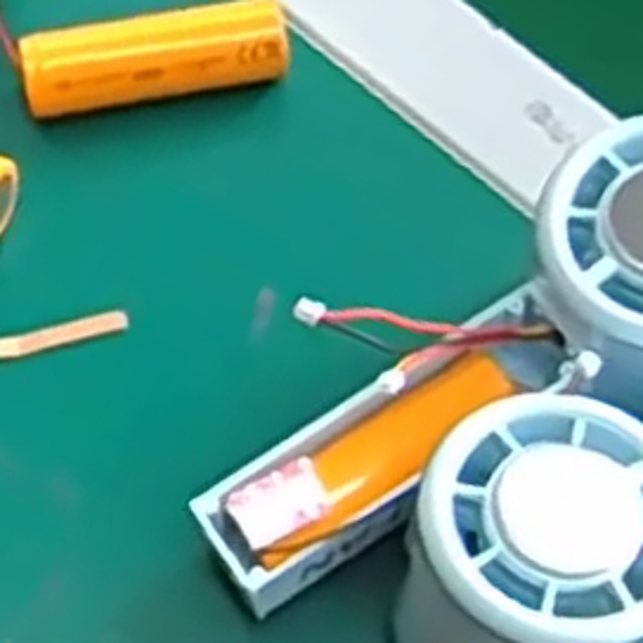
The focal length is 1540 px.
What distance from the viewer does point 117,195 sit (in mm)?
418

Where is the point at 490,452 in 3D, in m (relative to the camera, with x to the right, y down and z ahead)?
(0.035, 0.027, 0.320)

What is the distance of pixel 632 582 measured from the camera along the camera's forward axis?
306 millimetres

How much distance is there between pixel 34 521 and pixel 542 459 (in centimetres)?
13.0

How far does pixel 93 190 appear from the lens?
1.374 ft

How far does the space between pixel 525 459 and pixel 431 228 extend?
10.5cm

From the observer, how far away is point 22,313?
40.0 cm

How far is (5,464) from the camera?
1.253 feet

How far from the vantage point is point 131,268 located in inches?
16.01

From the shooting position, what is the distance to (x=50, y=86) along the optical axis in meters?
0.414

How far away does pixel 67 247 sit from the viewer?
41.0cm

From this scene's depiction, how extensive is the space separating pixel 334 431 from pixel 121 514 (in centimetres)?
6.1

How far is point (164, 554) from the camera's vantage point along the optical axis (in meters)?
0.369

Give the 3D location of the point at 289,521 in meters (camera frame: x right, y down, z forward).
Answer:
(-0.007, 0.045, 0.341)

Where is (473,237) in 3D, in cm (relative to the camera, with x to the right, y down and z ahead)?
(4.0, -2.2, 40.7)

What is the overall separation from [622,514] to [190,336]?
0.429 ft
